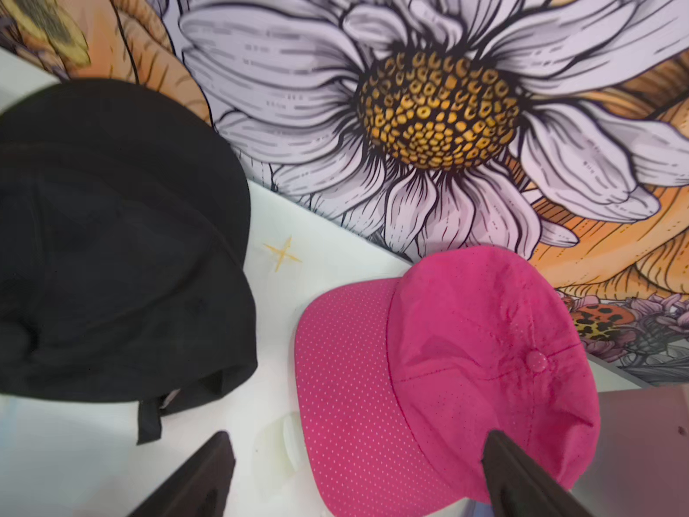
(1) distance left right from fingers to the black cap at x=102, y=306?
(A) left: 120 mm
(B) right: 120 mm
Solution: A
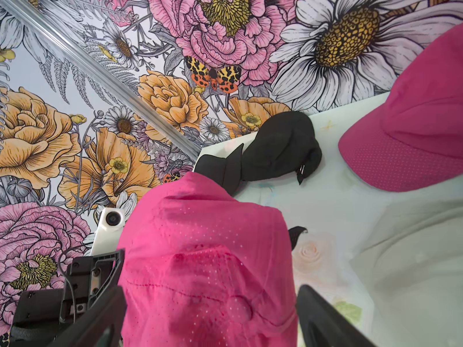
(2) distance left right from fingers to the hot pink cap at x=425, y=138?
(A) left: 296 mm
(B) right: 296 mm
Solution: B
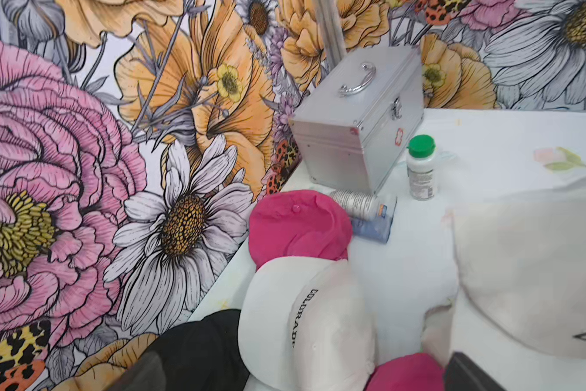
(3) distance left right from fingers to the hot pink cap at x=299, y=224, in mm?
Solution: left: 13 mm
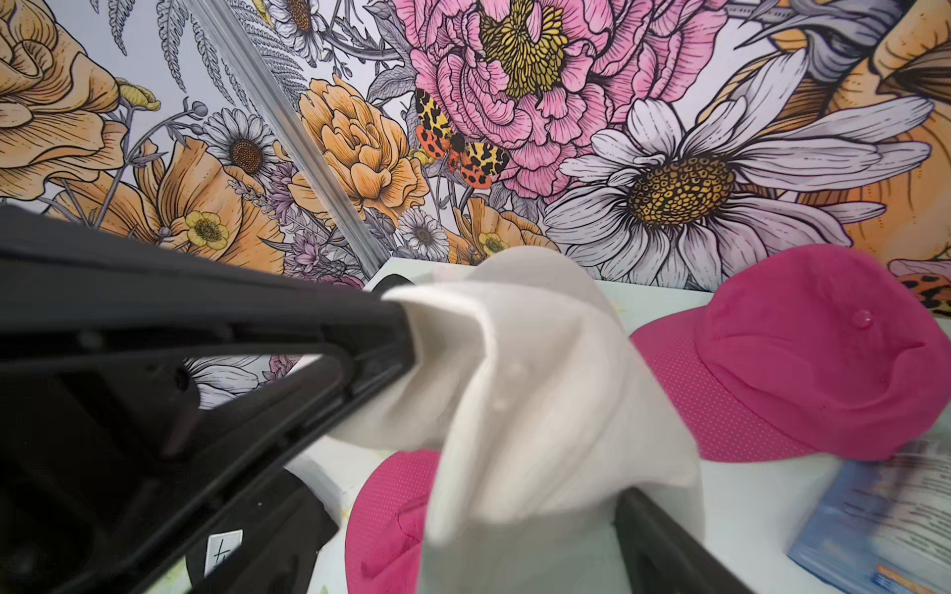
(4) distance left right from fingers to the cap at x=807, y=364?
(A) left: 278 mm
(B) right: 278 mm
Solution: B
